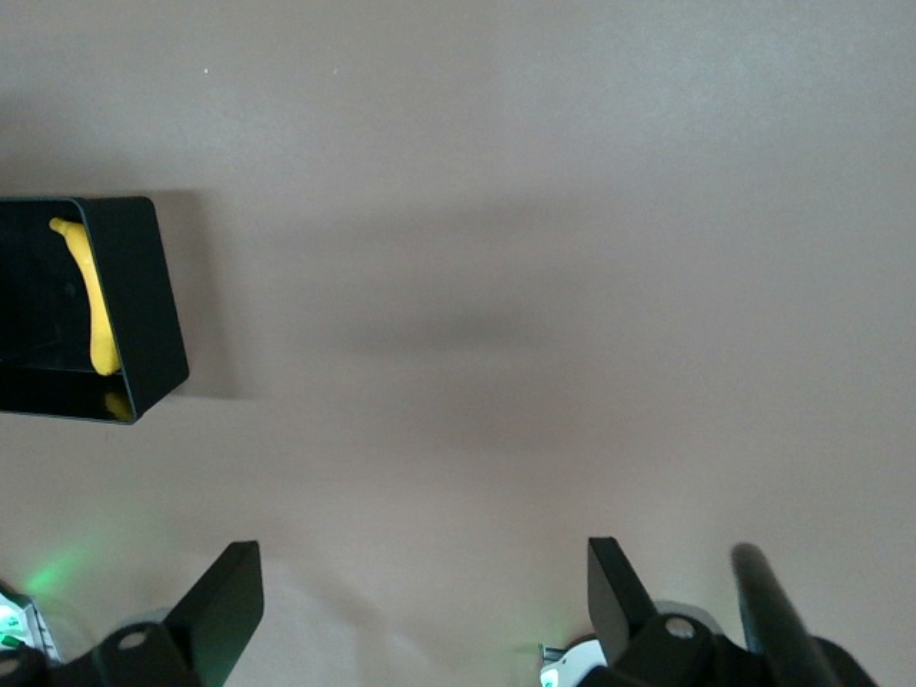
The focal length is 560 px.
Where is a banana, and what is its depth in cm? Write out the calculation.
Location: (103, 351)
Edges: (65, 221), (112, 372)
Apparent size = √((112 − 65)² + (372 − 221)²) = 158 px
Actual size ≈ 17.6 cm
Distance from the camera = focal length × actual size ÷ apparent size = 560 × 17.6 ÷ 158 = 62.4 cm
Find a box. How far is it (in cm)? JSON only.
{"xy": [49, 378], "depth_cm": 70.2}
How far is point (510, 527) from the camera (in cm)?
65.2
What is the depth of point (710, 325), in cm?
51.9
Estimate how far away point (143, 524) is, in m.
0.80
